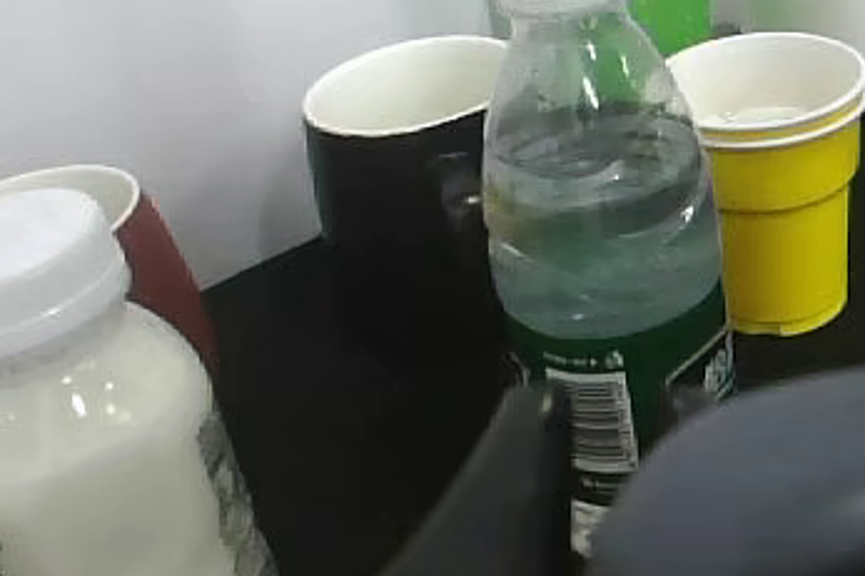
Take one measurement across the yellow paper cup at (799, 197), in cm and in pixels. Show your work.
Actual size ≈ 10.2 cm
Edges: (761, 37), (829, 320)
Apparent size = √((829 − 761)² + (320 − 37)²) = 291 px
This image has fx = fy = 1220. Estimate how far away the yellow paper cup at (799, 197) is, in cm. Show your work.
Distance = focal length × actual size / apparent size = 1220 × 10.2 / 291 = 42.8 cm
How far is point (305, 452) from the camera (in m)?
0.384
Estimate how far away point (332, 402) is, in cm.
40.4
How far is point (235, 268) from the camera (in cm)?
50.1
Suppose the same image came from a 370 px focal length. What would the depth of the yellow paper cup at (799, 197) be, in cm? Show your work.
Distance = focal length × actual size / apparent size = 370 × 10.2 / 291 = 13.0 cm
